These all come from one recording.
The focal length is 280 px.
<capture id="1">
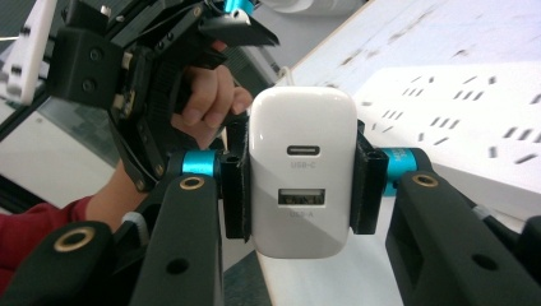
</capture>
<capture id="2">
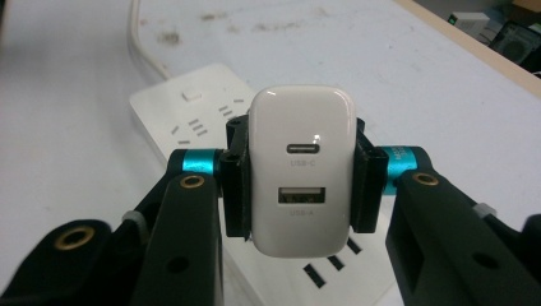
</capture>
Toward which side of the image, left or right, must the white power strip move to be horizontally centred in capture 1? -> left
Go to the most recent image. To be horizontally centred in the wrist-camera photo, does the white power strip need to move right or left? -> right
